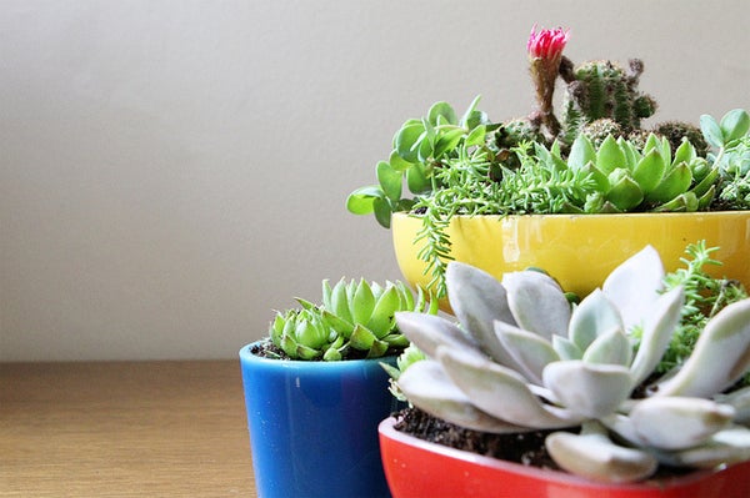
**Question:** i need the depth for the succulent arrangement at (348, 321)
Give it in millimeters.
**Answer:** I'd estimate 686 mm.

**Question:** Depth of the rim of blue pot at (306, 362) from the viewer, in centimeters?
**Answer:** Somewhere near 64.8 cm.

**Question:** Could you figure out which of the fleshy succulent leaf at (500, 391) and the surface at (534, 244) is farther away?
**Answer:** The surface at (534, 244) is farther.

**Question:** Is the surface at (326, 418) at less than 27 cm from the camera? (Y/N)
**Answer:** N

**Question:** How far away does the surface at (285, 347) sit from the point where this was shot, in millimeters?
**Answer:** It's 667 mm away.

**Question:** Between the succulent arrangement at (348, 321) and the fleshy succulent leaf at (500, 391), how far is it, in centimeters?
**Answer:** They're about 20.4 cm apart.

